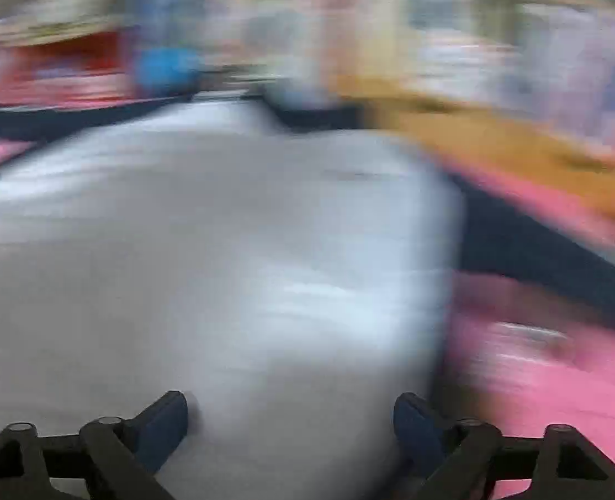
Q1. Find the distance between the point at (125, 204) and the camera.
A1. about 259 mm

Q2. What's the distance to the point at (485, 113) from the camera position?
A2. about 512 mm

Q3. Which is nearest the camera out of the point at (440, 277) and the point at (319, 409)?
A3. the point at (319, 409)

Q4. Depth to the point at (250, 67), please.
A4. about 614 mm

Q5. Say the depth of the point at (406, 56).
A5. about 572 mm

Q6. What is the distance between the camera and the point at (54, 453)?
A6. about 71 mm

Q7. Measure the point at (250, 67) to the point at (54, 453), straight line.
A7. about 640 mm

